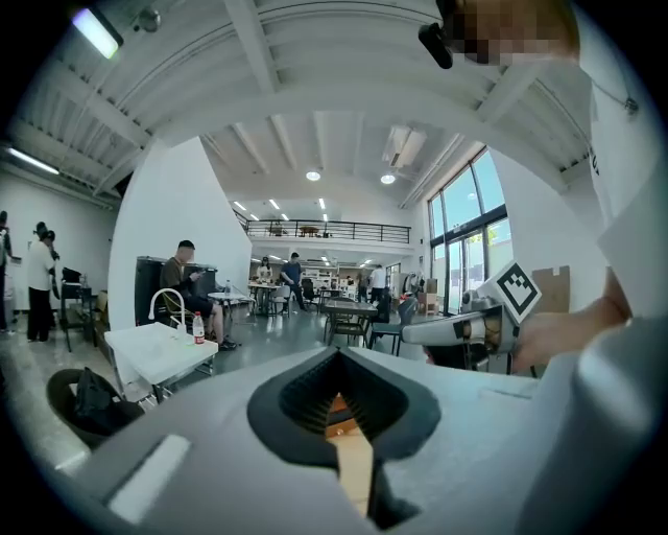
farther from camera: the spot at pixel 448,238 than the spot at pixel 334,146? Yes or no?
No

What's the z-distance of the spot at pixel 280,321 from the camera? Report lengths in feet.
Approximately 11 ft

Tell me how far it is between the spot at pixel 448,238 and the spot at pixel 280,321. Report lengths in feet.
Approximately 18 ft

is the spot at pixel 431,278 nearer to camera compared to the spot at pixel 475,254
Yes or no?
No

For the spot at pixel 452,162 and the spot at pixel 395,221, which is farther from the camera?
The spot at pixel 395,221

